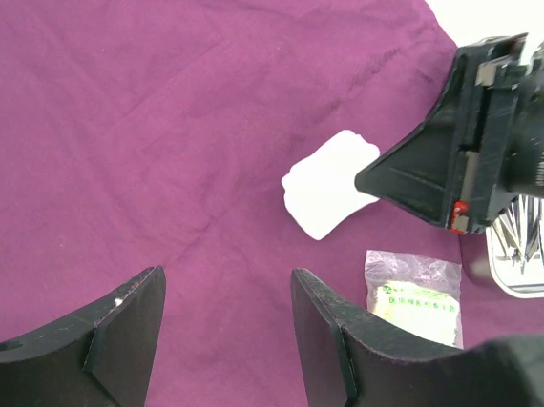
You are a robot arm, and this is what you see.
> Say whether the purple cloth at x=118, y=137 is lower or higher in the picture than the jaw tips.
higher
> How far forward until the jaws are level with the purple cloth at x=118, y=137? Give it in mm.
~192 millimetres
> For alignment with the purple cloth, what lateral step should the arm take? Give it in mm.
left by 102 millimetres
